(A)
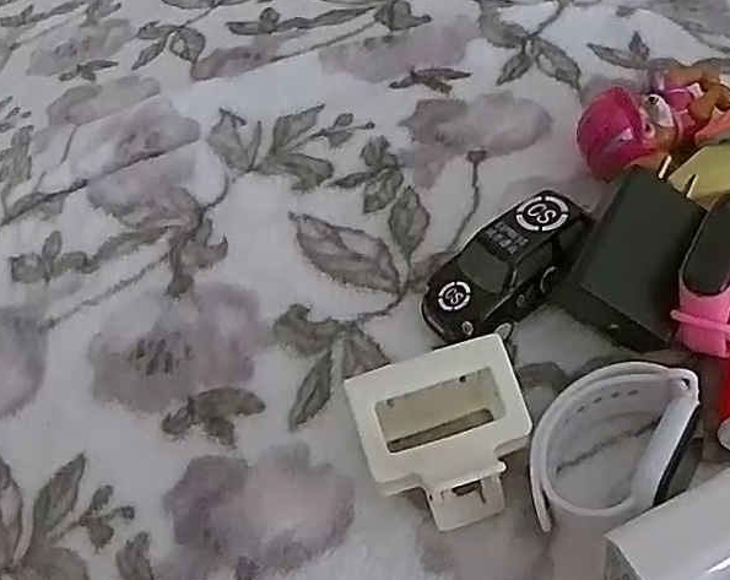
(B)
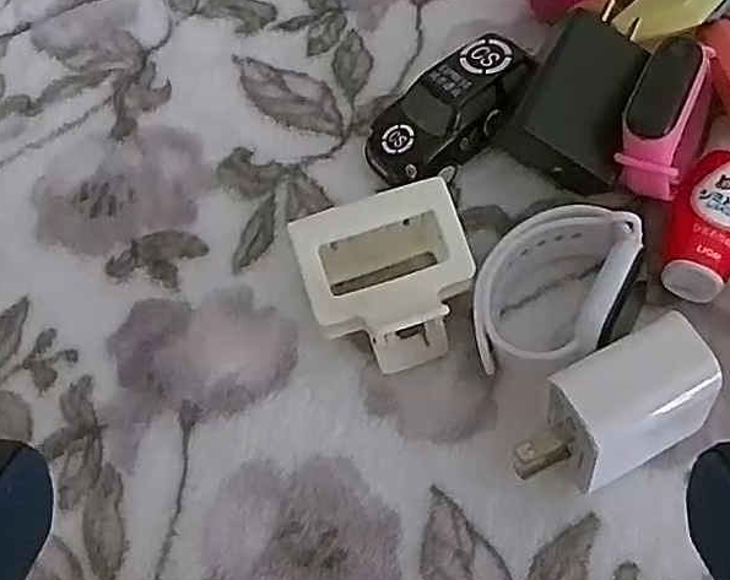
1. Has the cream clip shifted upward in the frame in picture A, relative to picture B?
no
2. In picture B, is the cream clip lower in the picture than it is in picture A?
no
